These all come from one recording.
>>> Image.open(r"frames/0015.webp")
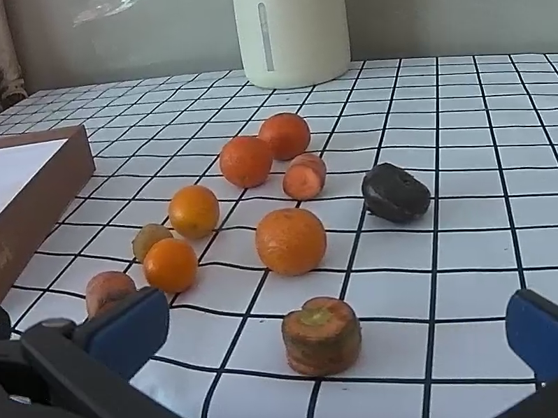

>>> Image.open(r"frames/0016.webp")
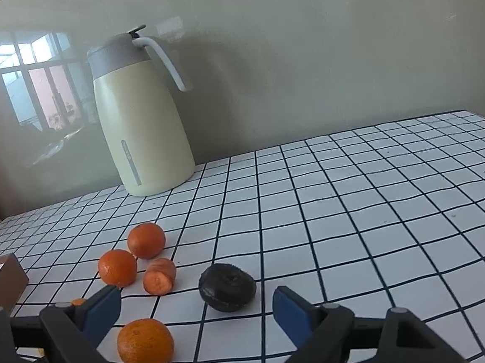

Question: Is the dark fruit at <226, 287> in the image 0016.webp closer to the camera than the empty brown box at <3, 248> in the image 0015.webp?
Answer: Yes.

